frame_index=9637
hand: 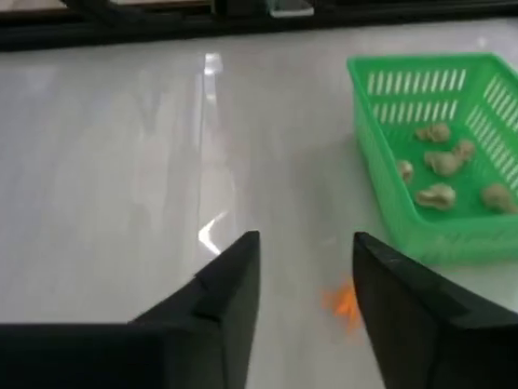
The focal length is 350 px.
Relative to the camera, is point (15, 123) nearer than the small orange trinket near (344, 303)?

nope

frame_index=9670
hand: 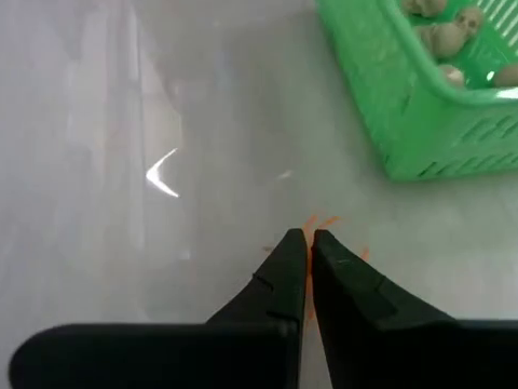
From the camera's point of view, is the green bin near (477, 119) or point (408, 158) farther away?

point (408, 158)

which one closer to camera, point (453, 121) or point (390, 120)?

point (453, 121)

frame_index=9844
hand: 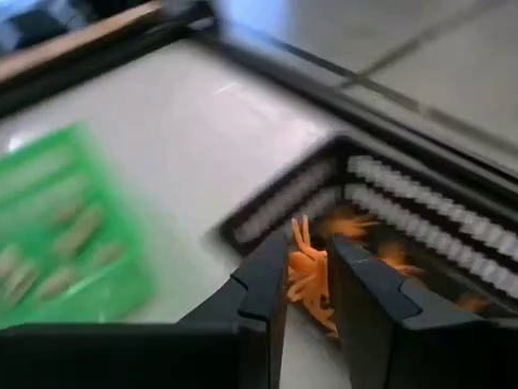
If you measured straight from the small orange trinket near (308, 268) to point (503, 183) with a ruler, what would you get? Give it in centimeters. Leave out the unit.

15

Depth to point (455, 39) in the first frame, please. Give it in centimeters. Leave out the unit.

39

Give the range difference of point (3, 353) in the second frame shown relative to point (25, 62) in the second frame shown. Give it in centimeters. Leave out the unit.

-6

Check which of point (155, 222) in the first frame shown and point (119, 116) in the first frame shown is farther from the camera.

point (119, 116) in the first frame shown

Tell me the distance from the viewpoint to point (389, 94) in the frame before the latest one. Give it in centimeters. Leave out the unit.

11

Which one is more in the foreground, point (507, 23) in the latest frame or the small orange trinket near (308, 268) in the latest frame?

small orange trinket near (308, 268) in the latest frame

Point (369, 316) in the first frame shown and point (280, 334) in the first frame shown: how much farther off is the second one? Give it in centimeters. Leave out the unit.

9

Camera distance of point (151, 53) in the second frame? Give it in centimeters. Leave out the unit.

17

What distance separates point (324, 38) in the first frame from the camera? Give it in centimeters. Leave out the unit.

40

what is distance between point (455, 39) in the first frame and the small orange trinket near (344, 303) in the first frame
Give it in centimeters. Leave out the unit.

36

